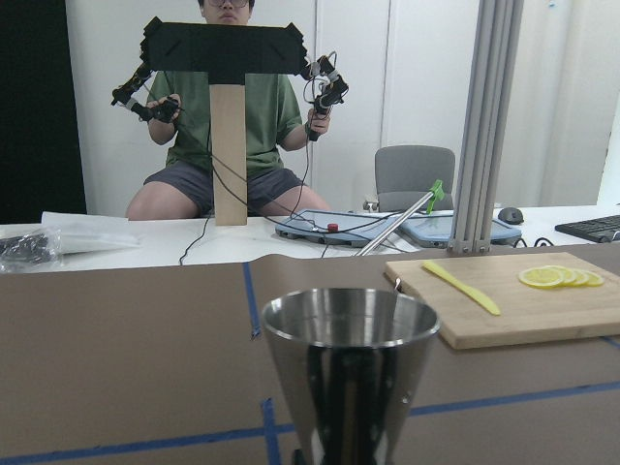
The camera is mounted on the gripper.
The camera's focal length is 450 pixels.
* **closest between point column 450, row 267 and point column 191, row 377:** Point column 191, row 377.
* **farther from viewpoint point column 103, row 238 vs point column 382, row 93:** Point column 382, row 93.
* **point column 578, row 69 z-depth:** 241 cm.
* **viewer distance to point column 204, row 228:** 130 cm.
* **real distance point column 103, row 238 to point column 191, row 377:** 77 cm.
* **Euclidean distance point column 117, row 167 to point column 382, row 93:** 154 cm.
